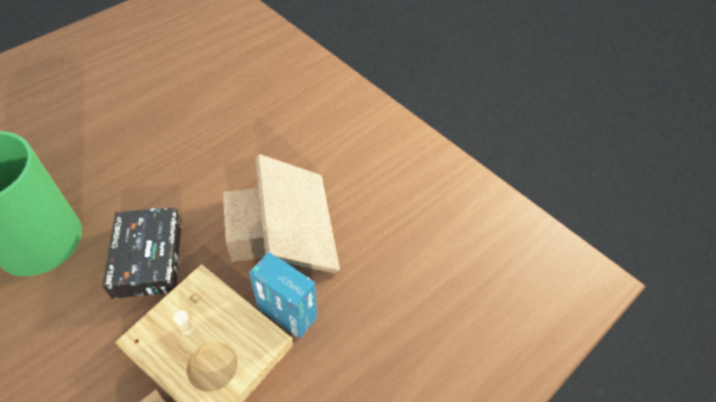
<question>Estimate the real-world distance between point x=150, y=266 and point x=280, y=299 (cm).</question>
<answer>13 cm</answer>
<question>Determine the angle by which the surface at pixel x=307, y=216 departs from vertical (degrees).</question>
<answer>53 degrees</answer>
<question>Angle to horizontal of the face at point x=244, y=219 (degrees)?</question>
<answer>0 degrees</answer>
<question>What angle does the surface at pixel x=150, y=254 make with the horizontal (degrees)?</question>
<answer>0 degrees</answer>
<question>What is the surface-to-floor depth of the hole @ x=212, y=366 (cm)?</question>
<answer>1 cm</answer>
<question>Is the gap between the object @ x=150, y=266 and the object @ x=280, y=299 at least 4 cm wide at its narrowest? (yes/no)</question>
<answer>Yes</answer>
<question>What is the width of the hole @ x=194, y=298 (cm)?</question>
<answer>1 cm</answer>
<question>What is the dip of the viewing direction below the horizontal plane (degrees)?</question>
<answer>54 degrees</answer>
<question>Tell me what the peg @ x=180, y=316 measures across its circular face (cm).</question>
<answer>1 cm</answer>
